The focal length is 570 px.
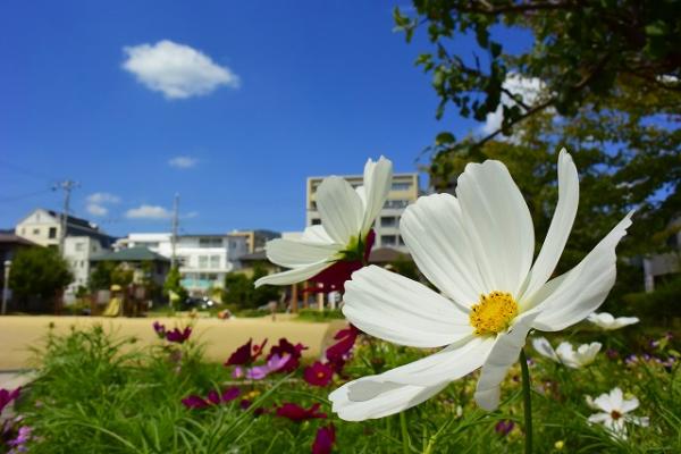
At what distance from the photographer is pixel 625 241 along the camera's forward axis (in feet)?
20.6

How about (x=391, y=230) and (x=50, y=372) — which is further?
(x=391, y=230)

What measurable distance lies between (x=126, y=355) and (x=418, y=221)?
225 cm

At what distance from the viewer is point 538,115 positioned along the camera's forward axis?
7.71m

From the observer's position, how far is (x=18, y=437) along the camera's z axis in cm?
131

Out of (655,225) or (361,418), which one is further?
(655,225)

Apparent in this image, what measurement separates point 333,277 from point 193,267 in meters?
70.0

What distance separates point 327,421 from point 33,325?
1382 centimetres

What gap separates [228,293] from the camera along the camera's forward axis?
118 ft

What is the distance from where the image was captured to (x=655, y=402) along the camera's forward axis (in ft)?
3.43

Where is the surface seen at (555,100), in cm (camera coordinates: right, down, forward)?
(79, -47, 212)

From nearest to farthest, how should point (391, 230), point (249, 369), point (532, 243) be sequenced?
point (532, 243), point (249, 369), point (391, 230)

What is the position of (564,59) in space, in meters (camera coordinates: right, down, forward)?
(0.84, -0.63, 2.14)

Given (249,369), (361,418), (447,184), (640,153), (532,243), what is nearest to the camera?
(361,418)

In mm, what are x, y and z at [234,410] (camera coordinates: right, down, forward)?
(-248, 429, 1342)

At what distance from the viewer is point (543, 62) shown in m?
2.34

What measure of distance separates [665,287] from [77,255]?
6408 centimetres

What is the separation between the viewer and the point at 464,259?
478 millimetres

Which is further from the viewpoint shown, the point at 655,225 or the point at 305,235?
the point at 655,225

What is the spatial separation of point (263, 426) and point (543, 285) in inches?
42.5

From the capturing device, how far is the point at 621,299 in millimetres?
5457

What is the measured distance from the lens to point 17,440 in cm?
128

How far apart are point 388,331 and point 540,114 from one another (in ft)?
26.1
